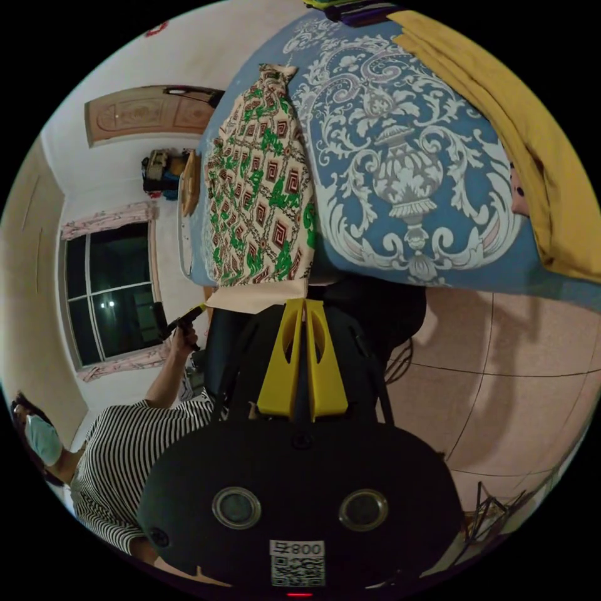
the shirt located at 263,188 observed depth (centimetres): 35
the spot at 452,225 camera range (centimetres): 12
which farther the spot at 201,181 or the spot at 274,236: spot at 201,181
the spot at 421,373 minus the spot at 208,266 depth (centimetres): -15
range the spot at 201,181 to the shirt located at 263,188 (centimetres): 95
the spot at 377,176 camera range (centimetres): 16
